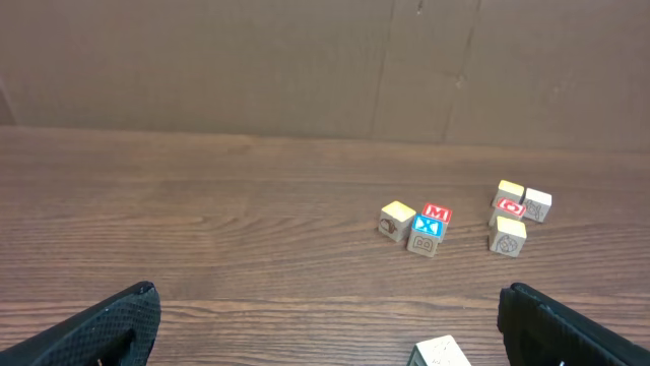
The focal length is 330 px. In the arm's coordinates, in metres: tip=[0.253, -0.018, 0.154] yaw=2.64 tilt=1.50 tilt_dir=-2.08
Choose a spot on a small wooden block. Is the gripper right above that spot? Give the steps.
Small wooden block: at (509, 230)
Going straight down, the gripper lands: below the image
Offset right in the image ≈ 0.217 m
Offset up in the image ≈ 0.225 m
Image right, in the arm's axes = (cos(yaw), sin(yaw)) = (cos(2.64), sin(2.64)) = (-0.877, 0.481)
Image up, in the arm's axes = (-sin(yaw), cos(yaw)) = (-0.481, -0.877)
Move = offset right × image right + offset up × image up = 0.217 × (-0.877, 0.481) + 0.225 × (-0.481, -0.877) = (-0.299, -0.093) m
New position = tip + move = (0.253, -0.018) + (-0.299, -0.093) = (-0.046, -0.111) m
Distance to move = √((-0.299)² + (-0.093)²) = 0.313 m
Lined up (within 0.02 m)? 0.313 ≥ 0.02, so no
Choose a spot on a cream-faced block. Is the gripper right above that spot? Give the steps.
Cream-faced block: at (538, 199)
Going straight down, the gripper lands: below the image
Offset right in the image ≈ 0.292 m
Offset up in the image ≈ 0.297 m
Image right, in the arm's axes = (cos(yaw), sin(yaw)) = (cos(2.64), sin(2.64)) = (-0.877, 0.481)
Image up, in the arm's axes = (-sin(yaw), cos(yaw)) = (-0.481, -0.877)
Move = offset right × image right + offset up × image up = 0.292 × (-0.877, 0.481) + 0.297 × (-0.481, -0.877) = (-0.399, -0.120) m
New position = tip + move = (0.253, -0.018) + (-0.399, -0.120) = (-0.146, -0.138) m
Distance to move = √((-0.399)² + (-0.120)²) = 0.417 m
Lined up (within 0.02 m)? 0.417 ≥ 0.02, so no
